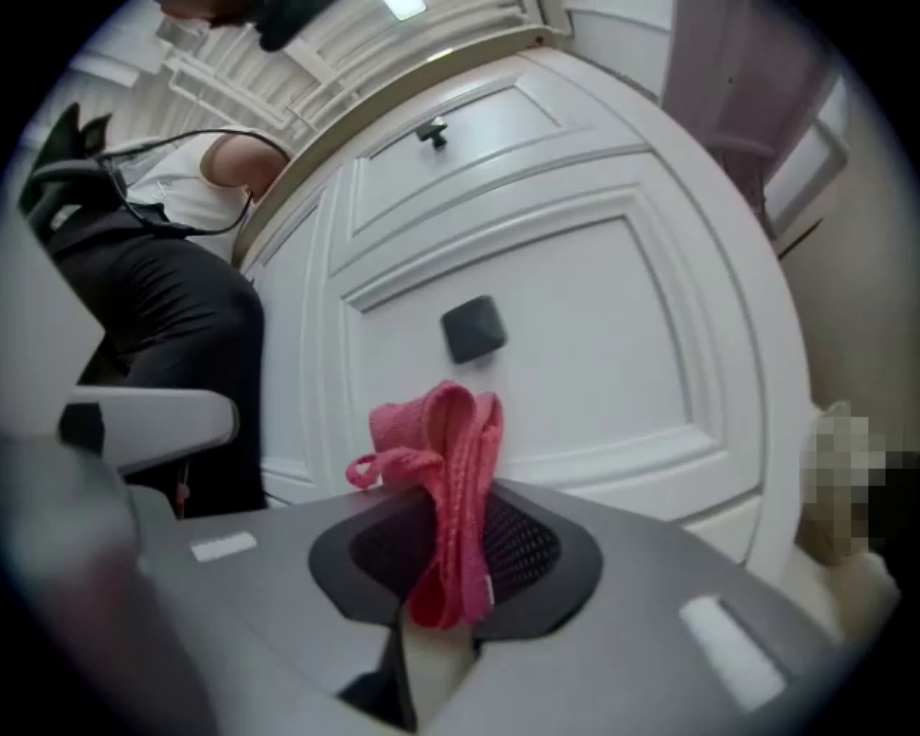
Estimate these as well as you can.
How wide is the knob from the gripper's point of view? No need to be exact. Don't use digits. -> Thirty millimetres.
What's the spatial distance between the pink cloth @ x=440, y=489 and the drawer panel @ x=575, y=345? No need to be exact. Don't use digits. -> Ninety-four millimetres.
